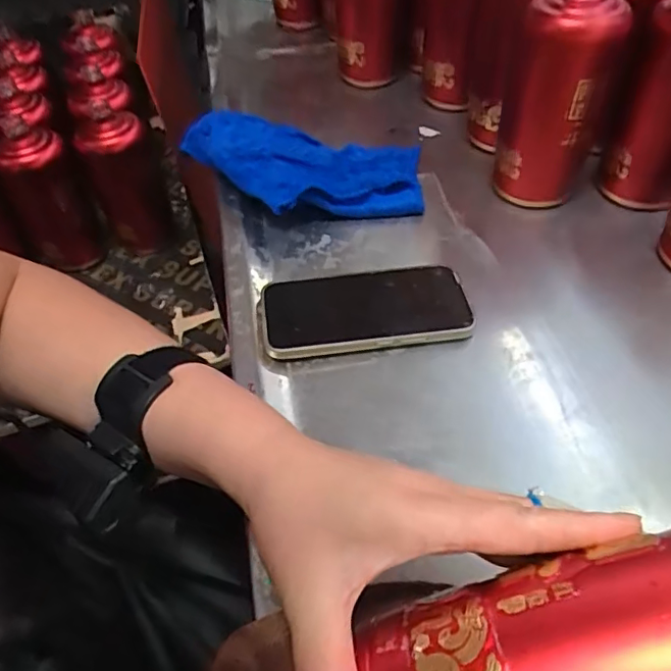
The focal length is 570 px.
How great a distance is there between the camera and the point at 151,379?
304 mm

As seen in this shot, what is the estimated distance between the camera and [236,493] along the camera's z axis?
26.1 centimetres

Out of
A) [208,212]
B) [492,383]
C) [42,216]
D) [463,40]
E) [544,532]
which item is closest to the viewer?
[544,532]

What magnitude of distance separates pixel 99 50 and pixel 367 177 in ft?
1.527

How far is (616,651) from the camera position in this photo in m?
0.197

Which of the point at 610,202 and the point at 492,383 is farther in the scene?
the point at 610,202

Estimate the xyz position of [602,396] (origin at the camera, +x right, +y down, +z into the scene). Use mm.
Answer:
(184, 42, 395)

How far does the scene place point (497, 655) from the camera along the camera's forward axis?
0.193m

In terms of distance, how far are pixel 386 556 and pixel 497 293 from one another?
0.914ft

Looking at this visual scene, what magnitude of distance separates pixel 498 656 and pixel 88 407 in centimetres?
23.9

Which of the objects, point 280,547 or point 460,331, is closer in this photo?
point 280,547

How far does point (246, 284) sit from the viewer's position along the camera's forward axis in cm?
45.9

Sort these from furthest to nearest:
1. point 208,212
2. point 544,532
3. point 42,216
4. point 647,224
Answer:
point 208,212 → point 42,216 → point 647,224 → point 544,532

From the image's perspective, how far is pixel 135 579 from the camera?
1.273 ft

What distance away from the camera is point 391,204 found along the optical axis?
514 mm

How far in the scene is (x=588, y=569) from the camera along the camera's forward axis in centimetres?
20.8

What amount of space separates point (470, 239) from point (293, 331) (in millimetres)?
185

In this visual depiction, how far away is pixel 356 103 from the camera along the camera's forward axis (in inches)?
25.53

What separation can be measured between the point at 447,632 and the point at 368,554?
0.126 feet

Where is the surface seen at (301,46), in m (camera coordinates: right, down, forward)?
(-0.046, -0.387, 0.767)

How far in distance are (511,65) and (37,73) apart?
23.44 inches

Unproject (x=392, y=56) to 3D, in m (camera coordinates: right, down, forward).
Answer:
(0.064, -0.315, 0.647)

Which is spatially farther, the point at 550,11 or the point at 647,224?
the point at 647,224
